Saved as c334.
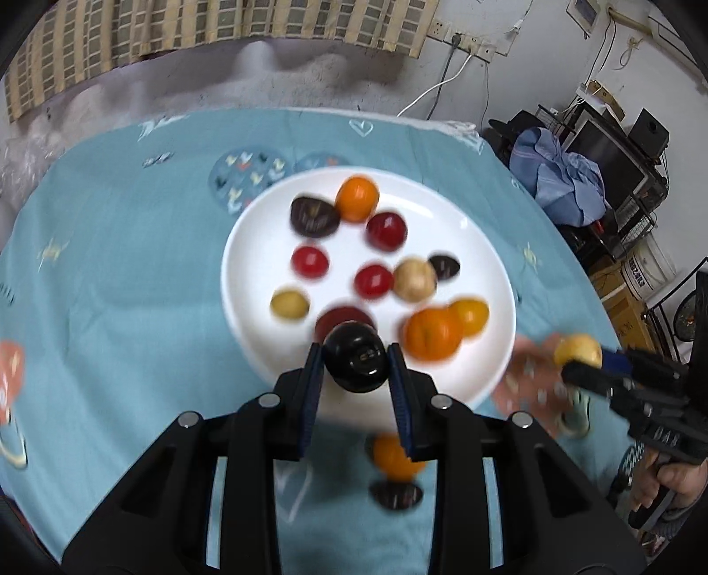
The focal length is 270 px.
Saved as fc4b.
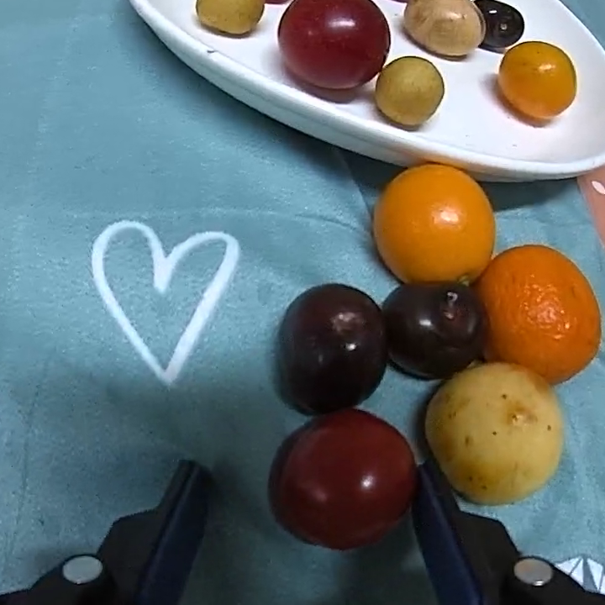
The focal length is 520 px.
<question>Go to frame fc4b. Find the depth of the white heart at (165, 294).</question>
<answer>14.0 cm, roughly.</answer>
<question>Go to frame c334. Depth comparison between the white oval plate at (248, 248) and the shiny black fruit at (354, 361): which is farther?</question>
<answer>It would be the white oval plate.</answer>
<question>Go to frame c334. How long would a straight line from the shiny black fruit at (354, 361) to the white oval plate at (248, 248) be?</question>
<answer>It comes to 14.4 cm.</answer>
